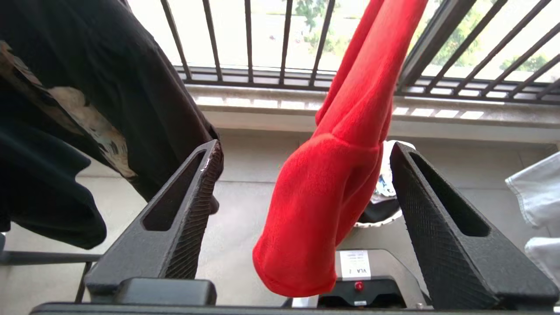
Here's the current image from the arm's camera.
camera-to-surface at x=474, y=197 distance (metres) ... 1.37
